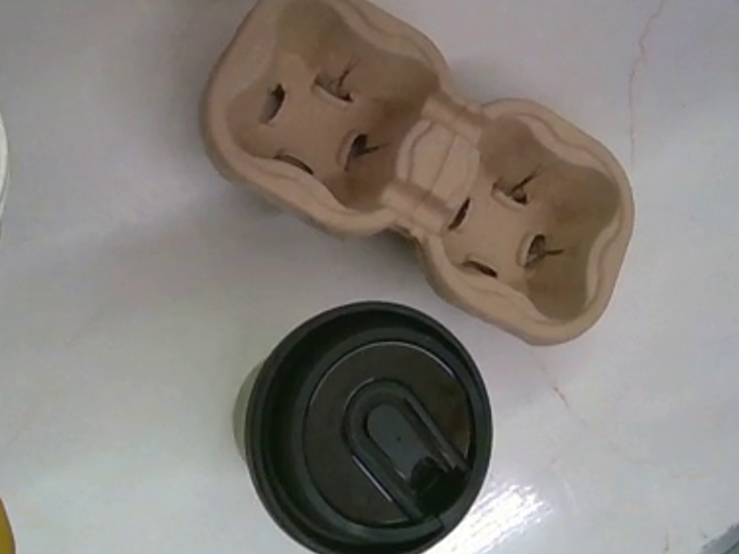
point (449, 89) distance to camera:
36 centimetres
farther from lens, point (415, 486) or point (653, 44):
point (653, 44)
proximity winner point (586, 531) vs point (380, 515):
point (380, 515)
